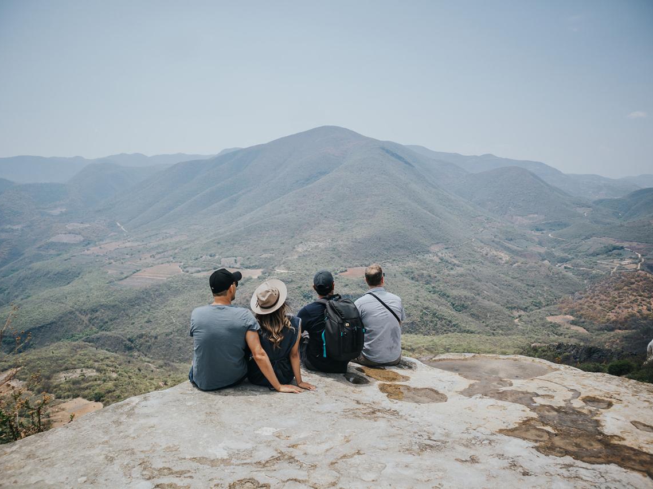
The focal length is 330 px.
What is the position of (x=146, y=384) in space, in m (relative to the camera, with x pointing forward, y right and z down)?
(26.70, -14.75, 11.57)

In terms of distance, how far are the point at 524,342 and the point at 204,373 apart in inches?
1718

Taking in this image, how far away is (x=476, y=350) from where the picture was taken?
29.1 meters

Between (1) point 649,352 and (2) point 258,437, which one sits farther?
(1) point 649,352

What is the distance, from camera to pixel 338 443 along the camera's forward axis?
3261mm

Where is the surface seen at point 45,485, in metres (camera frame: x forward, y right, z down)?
(2.54, -2.20, 1.90)

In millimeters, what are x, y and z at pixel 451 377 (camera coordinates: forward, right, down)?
(5998, 2285, 2452)

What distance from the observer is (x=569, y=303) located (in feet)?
206

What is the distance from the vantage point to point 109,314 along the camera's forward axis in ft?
237

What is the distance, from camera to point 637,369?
43.5ft

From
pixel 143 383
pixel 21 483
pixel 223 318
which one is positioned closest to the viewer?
pixel 21 483

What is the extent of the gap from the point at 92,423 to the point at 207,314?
64.7 inches

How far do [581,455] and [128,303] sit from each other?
89.5 m

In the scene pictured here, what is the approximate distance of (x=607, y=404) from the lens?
14.5ft

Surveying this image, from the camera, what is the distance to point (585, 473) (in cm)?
275

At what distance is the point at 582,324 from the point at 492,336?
15.3m

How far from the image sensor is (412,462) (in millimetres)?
2891

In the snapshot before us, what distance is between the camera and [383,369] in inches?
236

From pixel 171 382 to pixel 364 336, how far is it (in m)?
27.1

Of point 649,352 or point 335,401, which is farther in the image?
point 649,352

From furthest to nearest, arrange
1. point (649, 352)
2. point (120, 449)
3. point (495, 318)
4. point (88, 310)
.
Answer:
point (88, 310) > point (495, 318) > point (649, 352) > point (120, 449)

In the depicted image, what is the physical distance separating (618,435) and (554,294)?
3538 inches
